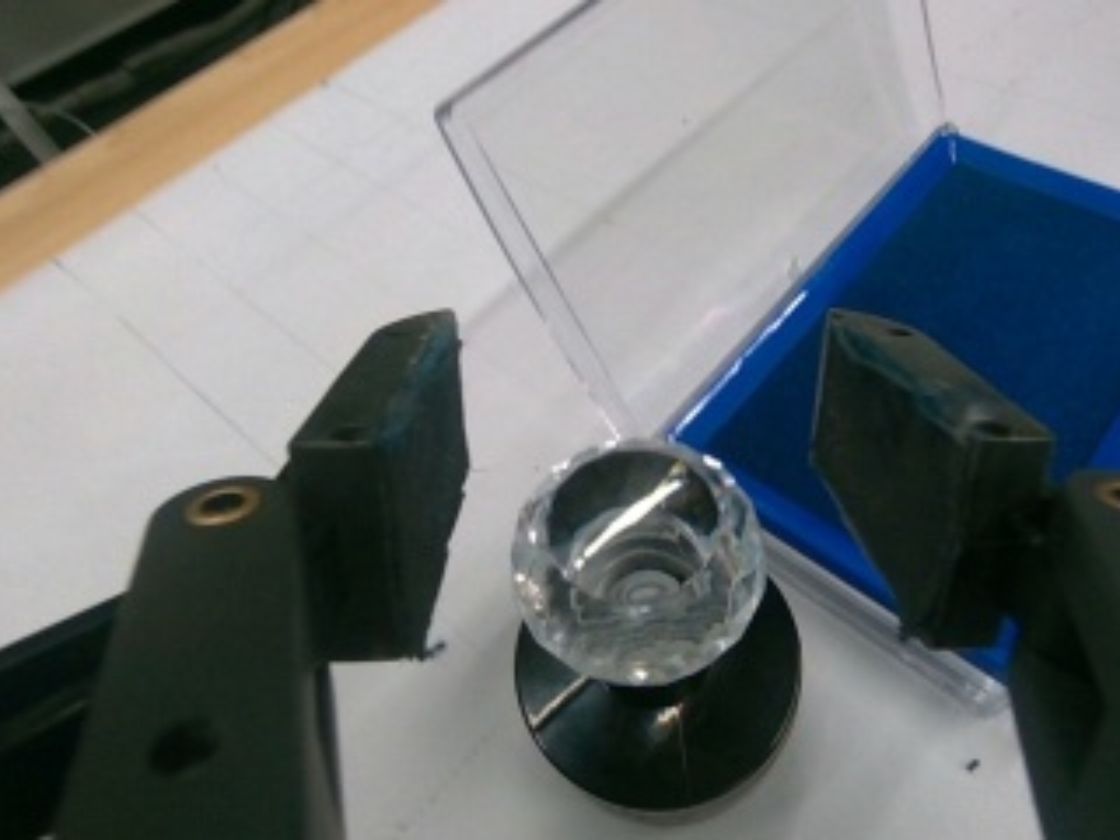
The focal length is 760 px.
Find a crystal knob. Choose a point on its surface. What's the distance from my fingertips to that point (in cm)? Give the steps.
Where the fingertips would meet: at (636, 388), depth ~ 10.8 cm
Crystal knob: at (666, 617), depth ~ 9.9 cm
Ahead = object depth - fingertip depth = 9.9 - 10.8 = -0.9 cm
Right of the fingertips ~ 0.4 cm
Down from the fingertips ~ 3.0 cm
Straight-line distance = sqrt(ahead**2 + right**2 + down**2) = sqrt((-0.9)**2 + 0.4**2 + 3.0**2) = 3.2 cm
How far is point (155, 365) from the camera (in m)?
0.23
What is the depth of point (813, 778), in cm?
14.4
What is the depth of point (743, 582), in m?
0.10
